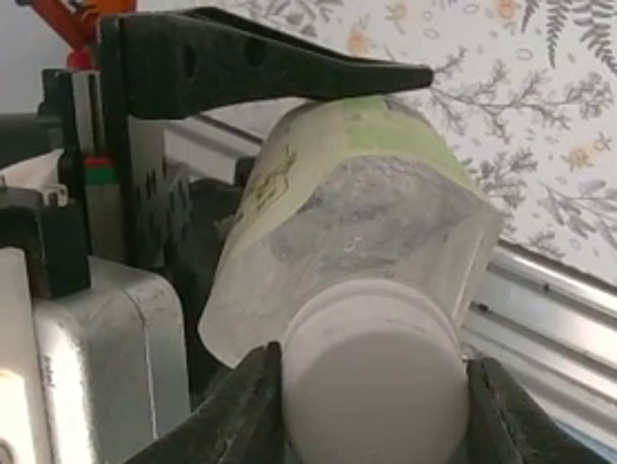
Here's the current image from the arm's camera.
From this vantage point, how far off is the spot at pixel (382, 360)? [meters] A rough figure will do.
about 0.13 meters
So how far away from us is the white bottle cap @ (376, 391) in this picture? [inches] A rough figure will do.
about 5 inches
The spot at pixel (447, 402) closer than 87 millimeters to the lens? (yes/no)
no
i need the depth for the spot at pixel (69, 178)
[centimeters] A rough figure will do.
about 20 centimeters
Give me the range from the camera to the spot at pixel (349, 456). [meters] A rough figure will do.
about 0.14 meters
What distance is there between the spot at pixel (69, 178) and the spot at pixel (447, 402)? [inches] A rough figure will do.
about 4 inches
